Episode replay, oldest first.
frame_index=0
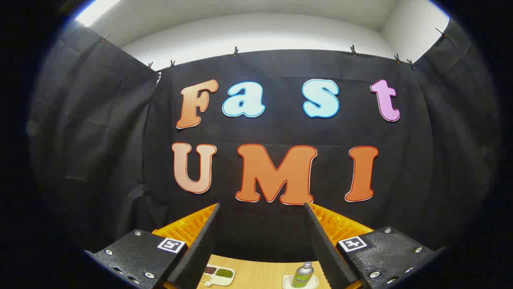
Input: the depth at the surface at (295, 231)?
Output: about 623mm
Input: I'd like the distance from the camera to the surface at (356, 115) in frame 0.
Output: about 636mm
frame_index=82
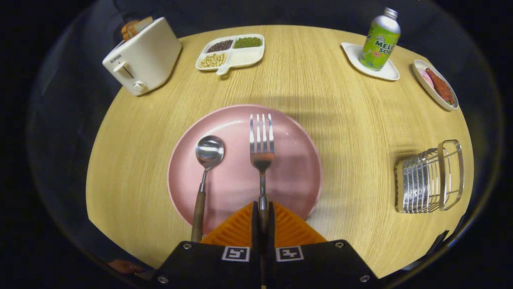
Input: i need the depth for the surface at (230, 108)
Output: about 226mm
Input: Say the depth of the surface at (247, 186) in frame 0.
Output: about 708mm
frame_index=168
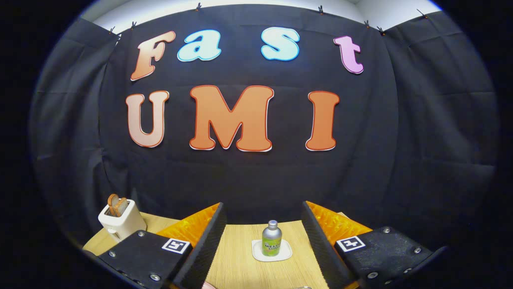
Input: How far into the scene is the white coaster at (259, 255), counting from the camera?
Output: about 433mm
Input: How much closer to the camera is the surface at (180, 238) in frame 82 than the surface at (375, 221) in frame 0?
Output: 346mm
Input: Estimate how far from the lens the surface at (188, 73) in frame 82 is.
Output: about 326mm
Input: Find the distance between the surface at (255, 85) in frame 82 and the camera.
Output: about 280mm
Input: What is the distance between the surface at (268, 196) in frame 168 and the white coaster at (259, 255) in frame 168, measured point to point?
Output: about 321mm
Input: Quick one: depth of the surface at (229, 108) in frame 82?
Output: about 227mm
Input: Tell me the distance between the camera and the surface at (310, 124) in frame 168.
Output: about 648mm
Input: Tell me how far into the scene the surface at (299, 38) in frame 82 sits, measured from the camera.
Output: about 332mm
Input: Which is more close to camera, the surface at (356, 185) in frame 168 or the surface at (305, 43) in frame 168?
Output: the surface at (305, 43) in frame 168
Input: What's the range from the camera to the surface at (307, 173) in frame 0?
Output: about 652mm
